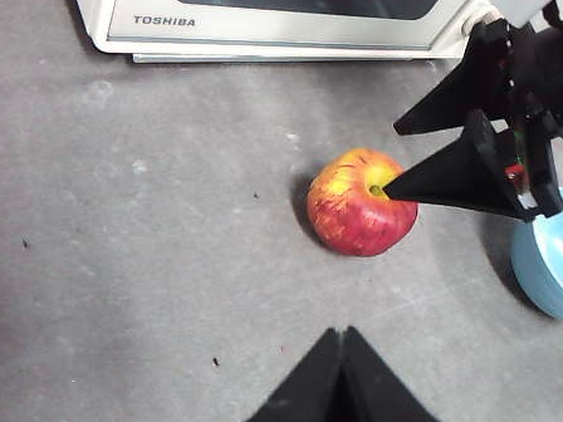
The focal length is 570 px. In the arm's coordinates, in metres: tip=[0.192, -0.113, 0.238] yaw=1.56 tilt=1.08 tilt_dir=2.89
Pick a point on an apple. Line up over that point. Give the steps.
Apple: at (363, 202)
Spot straight below the gripper: below the image
Offset right in the image ≈ 0.085 m
Offset up in the image ≈ 0.182 m
Image right, in the arm's axes = (cos(yaw), sin(yaw)) = (cos(1.56), sin(1.56)) = (0.011, 1.000)
Image up, in the arm's axes = (-sin(yaw), cos(yaw)) = (-1.000, 0.011)
Move = offset right · image right + offset up · image up = 0.085 · (0.011, 1.000) + 0.182 · (-1.000, 0.011) = (-0.181, 0.087) m
Target = tip + move = (0.192, -0.113) + (-0.181, 0.087) = (0.011, -0.026) m
Distance to move = √((-0.181)² + 0.087²) = 0.201 m
Lined up before the move (within 0.02 m)? 0.201 ≥ 0.02, so no
